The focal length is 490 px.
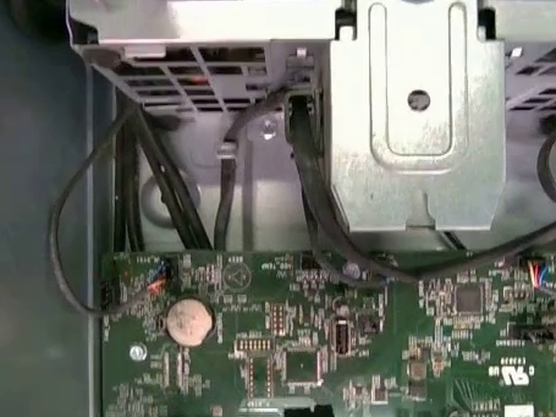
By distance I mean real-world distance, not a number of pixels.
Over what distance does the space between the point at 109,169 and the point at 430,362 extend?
0.563 ft

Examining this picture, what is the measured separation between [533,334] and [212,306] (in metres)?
0.141

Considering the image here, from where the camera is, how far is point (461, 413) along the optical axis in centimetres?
20.9

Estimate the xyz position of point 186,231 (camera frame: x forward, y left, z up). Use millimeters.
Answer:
(224, 42, -11)

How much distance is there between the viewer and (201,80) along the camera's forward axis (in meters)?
0.175

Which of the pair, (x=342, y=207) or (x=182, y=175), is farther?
(x=182, y=175)

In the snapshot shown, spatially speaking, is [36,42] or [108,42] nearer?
[108,42]

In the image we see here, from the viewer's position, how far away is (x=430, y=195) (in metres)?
0.132

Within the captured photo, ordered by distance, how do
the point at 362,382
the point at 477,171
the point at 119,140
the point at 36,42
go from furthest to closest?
the point at 119,140, the point at 362,382, the point at 36,42, the point at 477,171

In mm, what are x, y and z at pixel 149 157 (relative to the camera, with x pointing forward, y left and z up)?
(223, 58, 23)

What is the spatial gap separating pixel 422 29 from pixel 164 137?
0.137 metres

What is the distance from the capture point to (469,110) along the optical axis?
0.133 meters

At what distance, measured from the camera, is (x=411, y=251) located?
8.43 inches

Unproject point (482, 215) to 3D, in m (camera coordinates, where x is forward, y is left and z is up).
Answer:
(0.132, -0.056, -0.002)

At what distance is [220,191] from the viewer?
232mm

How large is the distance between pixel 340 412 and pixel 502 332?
8.0 centimetres

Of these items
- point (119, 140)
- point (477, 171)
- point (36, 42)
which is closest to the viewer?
point (477, 171)

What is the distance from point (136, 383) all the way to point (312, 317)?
83mm

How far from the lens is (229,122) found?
0.755ft

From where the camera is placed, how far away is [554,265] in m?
0.211

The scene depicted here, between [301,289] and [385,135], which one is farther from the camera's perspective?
[301,289]

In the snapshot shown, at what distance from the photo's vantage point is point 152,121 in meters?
0.223

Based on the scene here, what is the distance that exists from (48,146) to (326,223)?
10.5 centimetres
